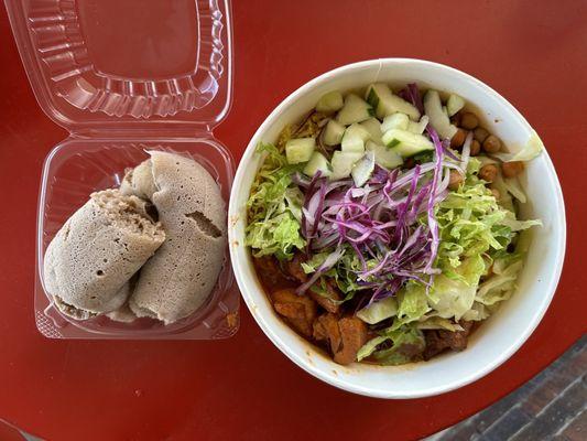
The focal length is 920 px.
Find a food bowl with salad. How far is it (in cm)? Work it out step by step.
Location: (398, 227)
Edges: (302, 88), (493, 366)
Size in the image = √((493 − 302)² + (366 − 88)²) = 337 px
Actual size ≈ 18.5 cm
Distance = focal length × actual size / size in the image = 920 × 18.5 / 337 = 50.5 cm
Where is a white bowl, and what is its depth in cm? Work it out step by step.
Location: (496, 326)
Edges: (363, 62), (459, 386)
Size in the image = √((459 − 363)² + (386 − 62)²) = 338 px
Actual size ≈ 18.3 cm
Distance = focal length × actual size / size in the image = 920 × 18.3 / 338 = 49.8 cm
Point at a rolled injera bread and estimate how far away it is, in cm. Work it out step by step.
Location: (182, 240)
Edges: (171, 322), (188, 159)
Size in the image = √((188 − 171)² + (322 − 159)²) = 164 px
Actual size ≈ 9.3 cm
Distance = focal length × actual size / size in the image = 920 × 9.3 / 164 = 52.2 cm
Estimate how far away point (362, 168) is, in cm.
49.7
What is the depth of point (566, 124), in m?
0.571
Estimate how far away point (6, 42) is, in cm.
56.0
